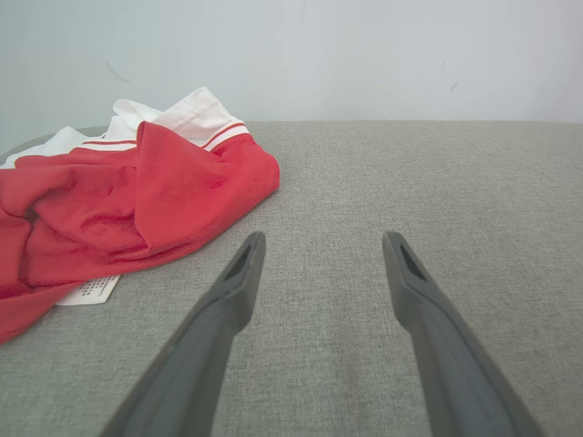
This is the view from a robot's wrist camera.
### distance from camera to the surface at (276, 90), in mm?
484 millimetres

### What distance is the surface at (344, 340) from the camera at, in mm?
148 millimetres

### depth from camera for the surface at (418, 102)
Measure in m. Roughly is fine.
0.50 metres

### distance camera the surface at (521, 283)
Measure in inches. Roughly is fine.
6 inches

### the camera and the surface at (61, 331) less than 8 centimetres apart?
no

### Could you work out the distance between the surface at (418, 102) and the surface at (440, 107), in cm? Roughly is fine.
4 centimetres

